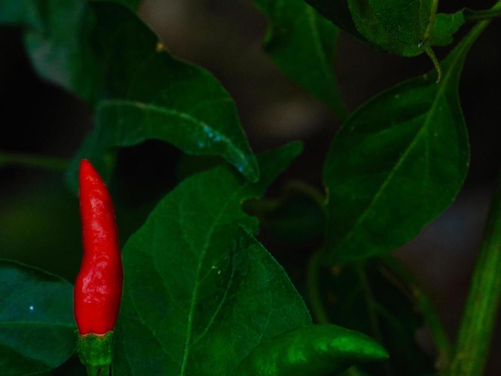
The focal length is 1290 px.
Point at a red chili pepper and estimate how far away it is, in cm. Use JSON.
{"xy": [96, 258], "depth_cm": 23.5}
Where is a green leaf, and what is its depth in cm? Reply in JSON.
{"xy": [192, 313], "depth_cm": 24.4}
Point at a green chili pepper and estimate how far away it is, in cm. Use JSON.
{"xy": [297, 365], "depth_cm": 20.8}
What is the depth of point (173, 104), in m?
0.278
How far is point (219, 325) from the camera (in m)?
0.239
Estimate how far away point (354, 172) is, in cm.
25.8
